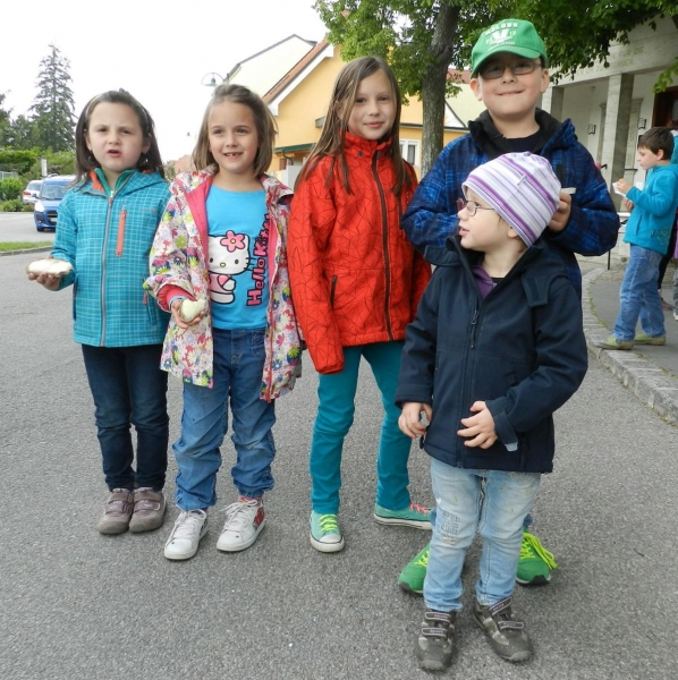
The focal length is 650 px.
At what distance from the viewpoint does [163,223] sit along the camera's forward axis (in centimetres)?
257

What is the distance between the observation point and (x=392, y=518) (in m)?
2.93

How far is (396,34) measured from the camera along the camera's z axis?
14508 mm

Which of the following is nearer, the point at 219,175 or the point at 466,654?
the point at 466,654

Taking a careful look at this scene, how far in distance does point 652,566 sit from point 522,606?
2.10 feet

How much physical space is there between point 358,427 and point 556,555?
1648 mm

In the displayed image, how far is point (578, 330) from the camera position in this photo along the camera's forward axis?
192 centimetres

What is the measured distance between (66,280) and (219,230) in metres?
0.66

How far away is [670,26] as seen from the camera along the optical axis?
11305 millimetres

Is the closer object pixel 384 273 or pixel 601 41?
pixel 384 273

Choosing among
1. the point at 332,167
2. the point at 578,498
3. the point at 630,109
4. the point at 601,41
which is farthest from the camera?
the point at 630,109

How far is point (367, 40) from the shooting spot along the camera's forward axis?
14.8 meters

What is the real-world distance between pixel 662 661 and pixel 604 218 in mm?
1432

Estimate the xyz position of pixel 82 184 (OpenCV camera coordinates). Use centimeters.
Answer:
(-109, -66, 276)

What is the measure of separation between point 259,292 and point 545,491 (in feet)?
5.76

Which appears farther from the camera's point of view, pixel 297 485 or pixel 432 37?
pixel 432 37

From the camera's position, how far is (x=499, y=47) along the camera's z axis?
211 cm

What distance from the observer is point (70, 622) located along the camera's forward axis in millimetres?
2232

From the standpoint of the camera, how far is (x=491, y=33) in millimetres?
2170

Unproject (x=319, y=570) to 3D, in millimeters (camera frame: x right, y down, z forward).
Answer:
(-78, 910, 2572)

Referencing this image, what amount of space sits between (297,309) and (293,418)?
1860mm

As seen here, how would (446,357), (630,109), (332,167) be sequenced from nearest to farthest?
(446,357), (332,167), (630,109)

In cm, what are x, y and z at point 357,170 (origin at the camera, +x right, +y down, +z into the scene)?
(7, -67, 257)
